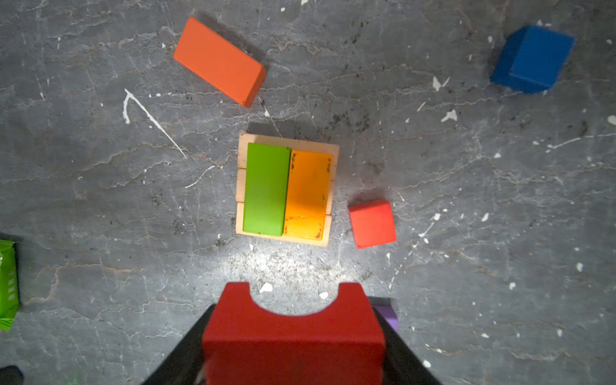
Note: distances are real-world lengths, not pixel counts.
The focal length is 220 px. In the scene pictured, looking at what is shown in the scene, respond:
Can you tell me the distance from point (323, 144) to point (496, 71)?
13.0cm

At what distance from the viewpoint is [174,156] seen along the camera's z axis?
18.2cm

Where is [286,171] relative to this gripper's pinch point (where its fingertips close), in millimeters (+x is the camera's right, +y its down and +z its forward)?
(-5, -64, 53)

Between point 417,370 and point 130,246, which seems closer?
point 417,370

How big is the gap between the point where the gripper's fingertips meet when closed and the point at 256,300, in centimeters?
11.8

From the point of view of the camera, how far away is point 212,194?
185mm

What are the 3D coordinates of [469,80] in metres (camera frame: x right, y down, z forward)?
(0.126, -0.077, 0.156)

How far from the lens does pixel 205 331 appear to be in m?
0.073

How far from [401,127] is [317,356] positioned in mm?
154

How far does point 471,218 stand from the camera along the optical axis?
0.172 metres

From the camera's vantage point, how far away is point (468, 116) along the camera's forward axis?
0.525 feet

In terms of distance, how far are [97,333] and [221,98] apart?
25.5 centimetres

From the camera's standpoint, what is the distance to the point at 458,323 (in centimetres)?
18.8

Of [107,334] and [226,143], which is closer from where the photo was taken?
[226,143]

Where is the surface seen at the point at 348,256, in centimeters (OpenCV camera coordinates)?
(4.6, 5.1, 18.6)

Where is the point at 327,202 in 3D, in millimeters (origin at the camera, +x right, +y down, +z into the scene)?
(22, 6, 150)

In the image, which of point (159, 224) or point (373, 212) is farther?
point (159, 224)

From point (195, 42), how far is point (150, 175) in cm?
10.7

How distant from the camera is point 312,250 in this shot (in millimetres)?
187

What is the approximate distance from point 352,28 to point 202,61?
0.110m

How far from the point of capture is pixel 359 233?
16.6 centimetres

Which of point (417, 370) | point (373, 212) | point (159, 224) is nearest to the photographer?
point (417, 370)

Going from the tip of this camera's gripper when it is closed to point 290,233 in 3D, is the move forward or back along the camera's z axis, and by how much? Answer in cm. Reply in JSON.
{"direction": "forward", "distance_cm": 6.1}

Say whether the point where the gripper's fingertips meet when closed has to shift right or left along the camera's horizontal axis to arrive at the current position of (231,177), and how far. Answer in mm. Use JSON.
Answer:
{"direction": "left", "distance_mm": 52}

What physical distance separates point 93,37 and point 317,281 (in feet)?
0.856

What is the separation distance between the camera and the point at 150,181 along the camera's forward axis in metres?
0.187

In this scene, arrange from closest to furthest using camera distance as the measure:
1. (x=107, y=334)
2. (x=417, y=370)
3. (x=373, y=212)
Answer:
(x=417, y=370)
(x=373, y=212)
(x=107, y=334)
